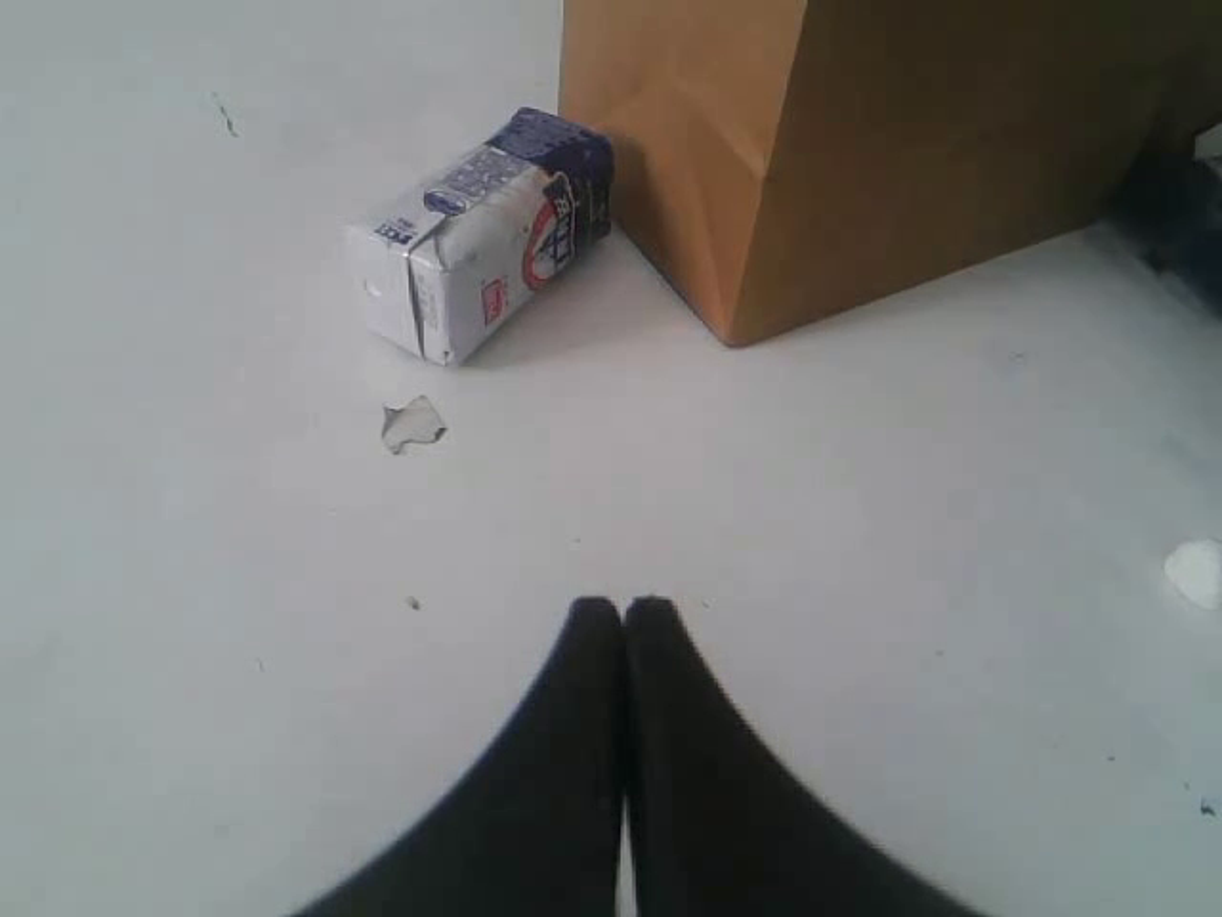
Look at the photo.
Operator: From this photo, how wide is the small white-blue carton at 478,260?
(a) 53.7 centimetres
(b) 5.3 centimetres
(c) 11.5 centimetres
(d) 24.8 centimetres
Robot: b
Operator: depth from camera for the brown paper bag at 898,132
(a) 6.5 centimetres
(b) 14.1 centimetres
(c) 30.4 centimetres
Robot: c
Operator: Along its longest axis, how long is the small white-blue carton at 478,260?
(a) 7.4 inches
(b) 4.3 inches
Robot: b
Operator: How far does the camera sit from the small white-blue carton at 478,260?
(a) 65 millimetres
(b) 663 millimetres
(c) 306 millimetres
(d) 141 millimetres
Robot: c
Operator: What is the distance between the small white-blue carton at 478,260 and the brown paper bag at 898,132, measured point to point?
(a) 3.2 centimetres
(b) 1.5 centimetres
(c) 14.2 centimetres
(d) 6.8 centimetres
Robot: c
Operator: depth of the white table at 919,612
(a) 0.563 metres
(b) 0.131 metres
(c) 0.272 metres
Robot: c
